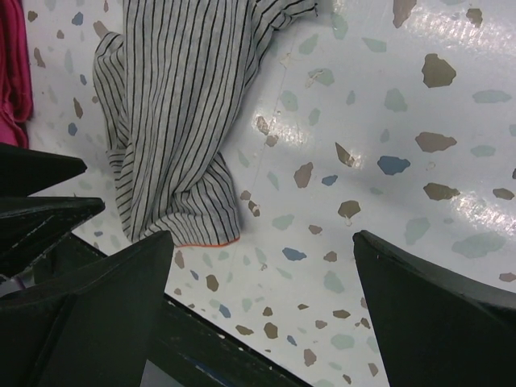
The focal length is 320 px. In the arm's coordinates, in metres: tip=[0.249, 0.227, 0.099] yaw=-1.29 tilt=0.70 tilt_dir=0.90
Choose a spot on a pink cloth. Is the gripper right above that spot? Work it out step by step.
Pink cloth: pixel (14, 72)
Spot straight below the gripper: (317, 188)
Gap right in the picture ≈ -0.315 m
Gap up in the picture ≈ 0.084 m
Picture right, in the arm's axes = (cos(yaw), sin(yaw)) = (cos(-1.29), sin(-1.29)) = (0.277, -0.961)
Picture up, in the arm's axes = (-sin(yaw), cos(yaw)) = (0.961, 0.277)
Move = gap right × picture right + gap up × picture up = -0.315 × (0.277, -0.961) + 0.084 × (0.961, 0.277) = (-0.007, 0.326) m
New position = tip + move = (0.249, 0.227) + (-0.007, 0.326) = (0.242, 0.553) m
Length of the move = √((-0.007)² + 0.326²) = 0.326 m
Lined up (within 0.02 m)? 0.326 ≥ 0.02, so no
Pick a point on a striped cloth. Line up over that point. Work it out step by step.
Striped cloth: pixel (172, 78)
Spot straight below the gripper: (317, 188)
Gap right in the picture ≈ -0.090 m
Gap up in the picture ≈ 0.074 m
Picture right, in the arm's axes = (cos(yaw), sin(yaw)) = (cos(-1.29), sin(-1.29)) = (0.277, -0.961)
Picture up, in the arm's axes = (-sin(yaw), cos(yaw)) = (0.961, 0.277)
Move = gap right × picture right + gap up × picture up = -0.090 × (0.277, -0.961) + 0.074 × (0.961, 0.277) = (0.046, 0.107) m
New position = tip + move = (0.249, 0.227) + (0.046, 0.107) = (0.295, 0.334) m
Length of the move = √(0.046² + 0.107²) = 0.116 m
Lined up to begin with (within 0.02 m)? 0.116 ≥ 0.02, so no
